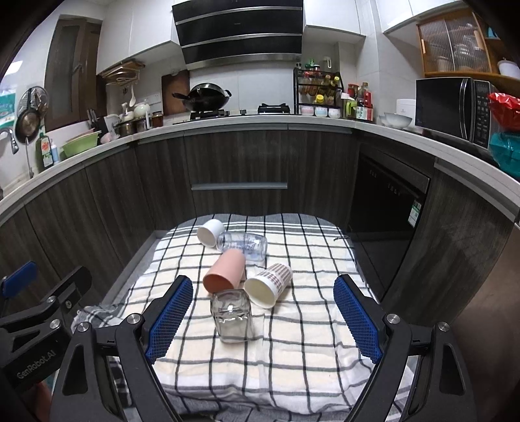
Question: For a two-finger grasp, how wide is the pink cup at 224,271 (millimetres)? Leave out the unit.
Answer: 69

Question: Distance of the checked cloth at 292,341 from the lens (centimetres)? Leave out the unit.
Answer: 32.2

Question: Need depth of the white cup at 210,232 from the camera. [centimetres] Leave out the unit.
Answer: 54.9

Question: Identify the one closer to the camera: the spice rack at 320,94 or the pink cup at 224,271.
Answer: pink cup

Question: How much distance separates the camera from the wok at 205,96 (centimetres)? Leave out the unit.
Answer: 104.4

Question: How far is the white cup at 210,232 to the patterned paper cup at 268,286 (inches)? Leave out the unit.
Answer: 10.2

